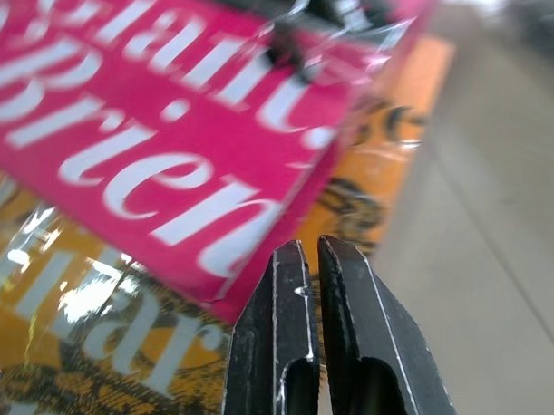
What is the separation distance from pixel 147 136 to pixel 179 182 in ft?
0.070

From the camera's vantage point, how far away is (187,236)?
0.104m

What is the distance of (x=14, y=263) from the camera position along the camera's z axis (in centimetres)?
11.6

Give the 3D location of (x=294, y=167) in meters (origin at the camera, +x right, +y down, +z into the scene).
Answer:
(0.005, -0.013, 0.114)

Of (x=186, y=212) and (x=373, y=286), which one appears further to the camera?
(x=186, y=212)

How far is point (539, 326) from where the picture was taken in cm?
13.2

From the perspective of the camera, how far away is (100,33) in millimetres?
137

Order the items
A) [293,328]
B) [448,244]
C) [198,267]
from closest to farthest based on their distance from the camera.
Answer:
[293,328] → [198,267] → [448,244]

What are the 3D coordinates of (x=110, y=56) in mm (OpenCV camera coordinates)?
(-62, -56, 132)

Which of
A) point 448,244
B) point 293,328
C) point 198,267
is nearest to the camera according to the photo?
point 293,328

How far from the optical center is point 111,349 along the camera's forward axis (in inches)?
4.29

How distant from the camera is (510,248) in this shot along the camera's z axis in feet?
0.474

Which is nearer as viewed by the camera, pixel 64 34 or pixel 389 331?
pixel 389 331

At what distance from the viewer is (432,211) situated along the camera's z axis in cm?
14.6

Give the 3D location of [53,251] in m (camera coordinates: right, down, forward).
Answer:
(-0.073, 0.014, 0.115)

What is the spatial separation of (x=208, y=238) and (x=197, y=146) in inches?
1.25

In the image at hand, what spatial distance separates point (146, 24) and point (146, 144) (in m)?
0.059

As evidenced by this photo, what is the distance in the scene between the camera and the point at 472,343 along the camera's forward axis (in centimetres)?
12.7

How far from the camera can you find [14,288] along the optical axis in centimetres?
11.4

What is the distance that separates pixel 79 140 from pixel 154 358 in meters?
0.073

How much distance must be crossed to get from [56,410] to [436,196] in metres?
0.154

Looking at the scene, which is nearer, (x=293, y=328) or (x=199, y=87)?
(x=293, y=328)

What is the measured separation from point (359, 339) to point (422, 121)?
4.95 inches
